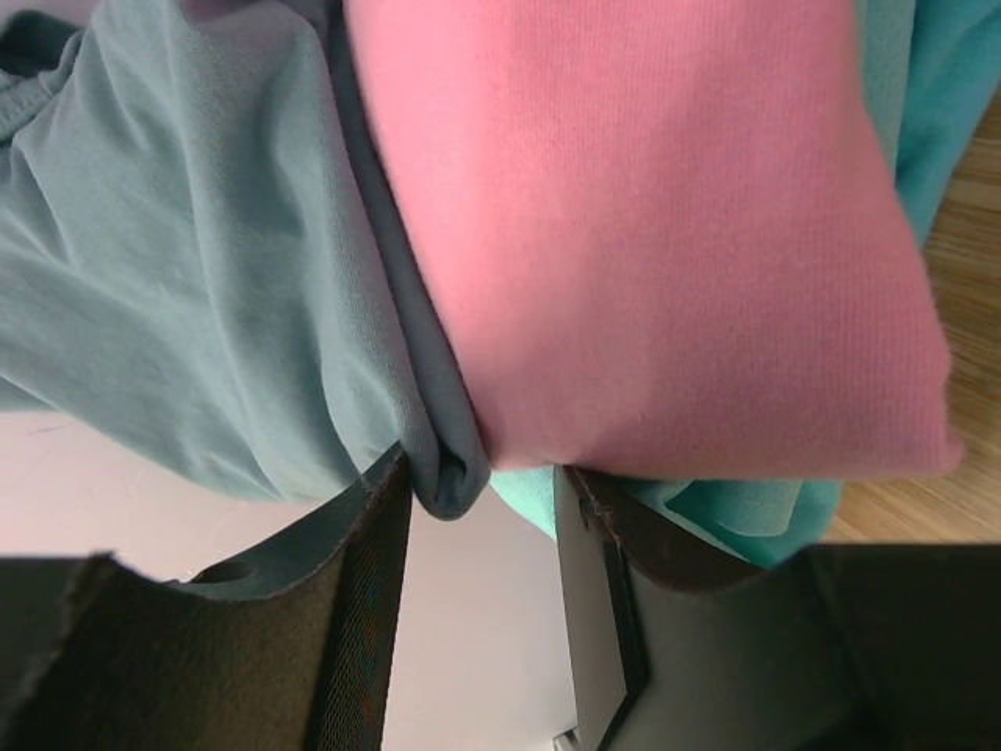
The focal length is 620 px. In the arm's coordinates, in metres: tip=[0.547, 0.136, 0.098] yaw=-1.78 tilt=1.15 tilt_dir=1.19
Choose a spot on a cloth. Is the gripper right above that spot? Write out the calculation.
Cloth: pixel (255, 274)
Going straight down, the gripper lands at: (488, 454)
Gap right in the picture: about -0.063 m
Gap up in the picture: about 0.026 m
Picture right, in the arm's axes = (cos(yaw), sin(yaw)) = (cos(-1.78), sin(-1.78)) = (-0.208, -0.978)
Picture up, in the arm's axes = (-sin(yaw), cos(yaw)) = (0.978, -0.208)
Move = gap right * picture right + gap up * picture up = -0.063 * (-0.208, -0.978) + 0.026 * (0.978, -0.208) = (0.039, 0.056) m
Goal = tip + move = (0.547, 0.136) + (0.039, 0.056) = (0.586, 0.192) m
Length of the move = sqrt(0.039^2 + 0.056^2) = 0.068 m
Lined up (within 0.02 m)? 0.068 >= 0.02, so no
